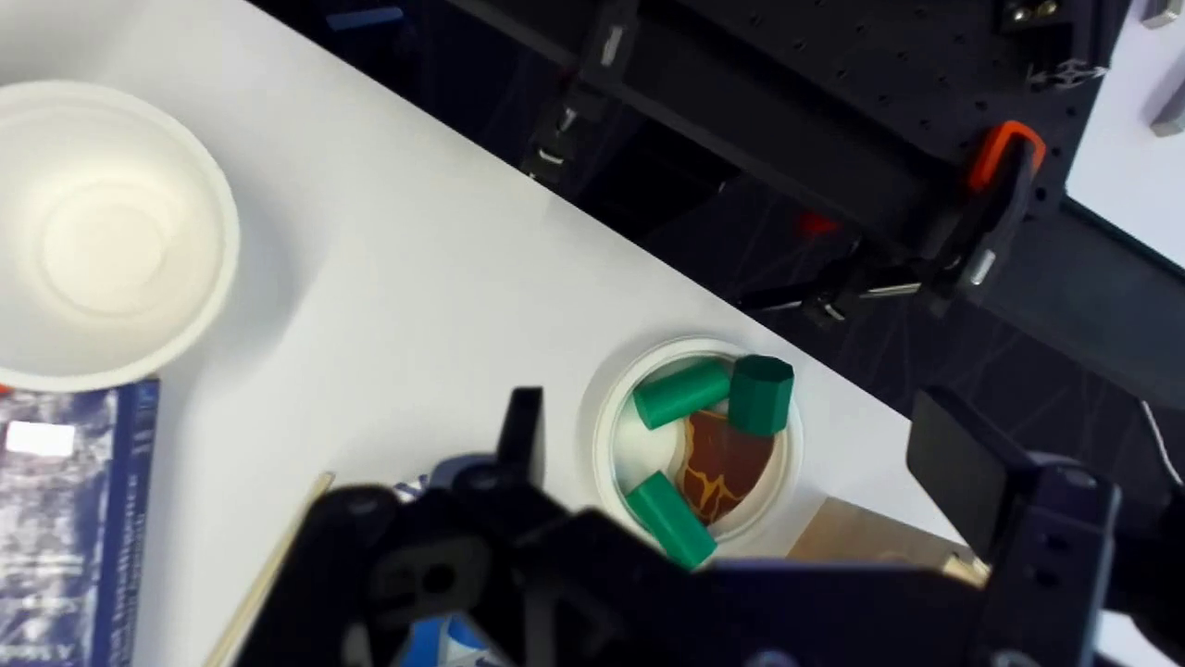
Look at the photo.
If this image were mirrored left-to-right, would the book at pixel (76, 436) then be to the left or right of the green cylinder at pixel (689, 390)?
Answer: right
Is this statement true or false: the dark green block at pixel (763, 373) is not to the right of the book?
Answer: false
